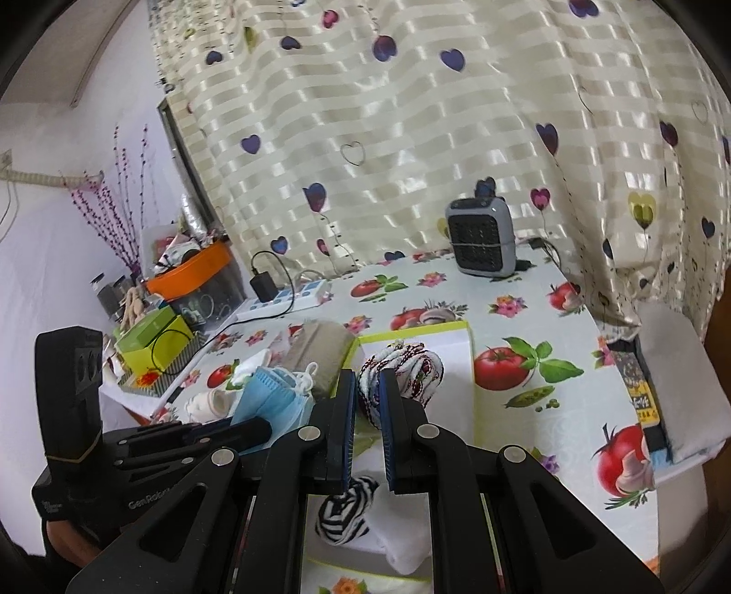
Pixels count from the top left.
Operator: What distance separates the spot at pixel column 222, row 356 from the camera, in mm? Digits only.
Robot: 568
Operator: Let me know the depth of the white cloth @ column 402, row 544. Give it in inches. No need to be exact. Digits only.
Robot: 5
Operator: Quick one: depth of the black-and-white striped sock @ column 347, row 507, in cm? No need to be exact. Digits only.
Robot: 18
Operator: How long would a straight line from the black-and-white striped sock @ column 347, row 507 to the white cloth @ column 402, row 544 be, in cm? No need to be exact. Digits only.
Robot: 7
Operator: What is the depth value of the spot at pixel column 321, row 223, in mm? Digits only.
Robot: 628
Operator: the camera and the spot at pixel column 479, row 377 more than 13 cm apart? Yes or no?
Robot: yes
